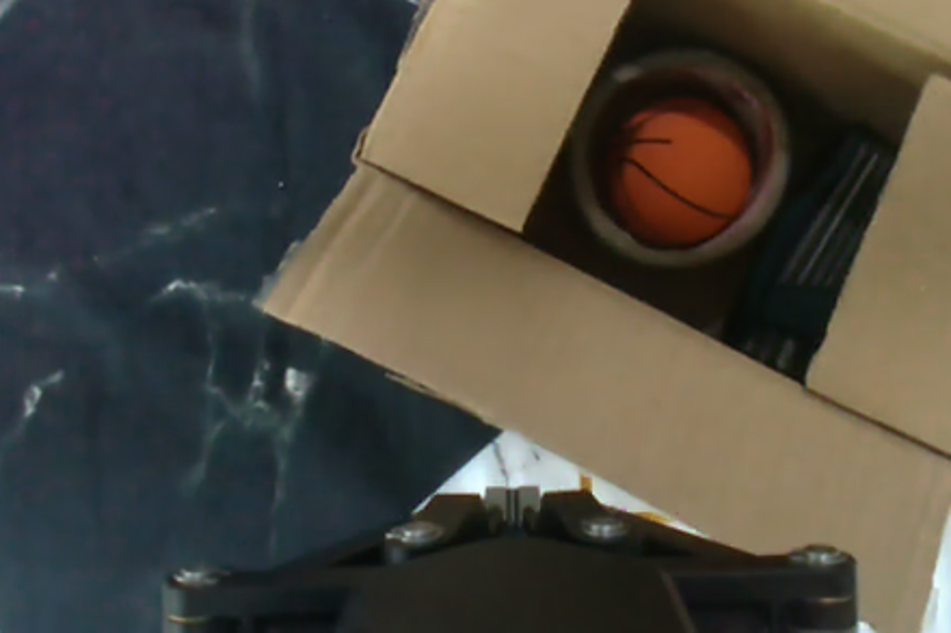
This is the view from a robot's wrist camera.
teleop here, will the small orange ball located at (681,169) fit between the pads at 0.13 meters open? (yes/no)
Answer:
Yes
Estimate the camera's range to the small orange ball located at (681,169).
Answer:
38.2 centimeters
